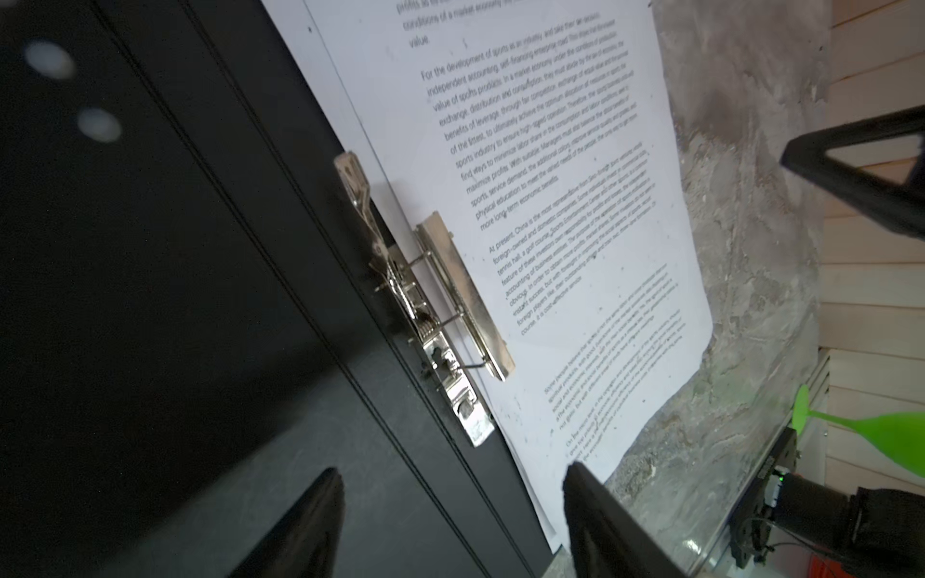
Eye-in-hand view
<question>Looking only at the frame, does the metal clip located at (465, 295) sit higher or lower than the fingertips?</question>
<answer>higher</answer>
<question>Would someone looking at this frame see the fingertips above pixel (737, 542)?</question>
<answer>yes</answer>
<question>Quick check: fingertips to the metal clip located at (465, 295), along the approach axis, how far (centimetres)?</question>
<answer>6.2 centimetres</answer>
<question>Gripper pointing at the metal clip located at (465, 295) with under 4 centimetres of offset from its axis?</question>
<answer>yes</answer>
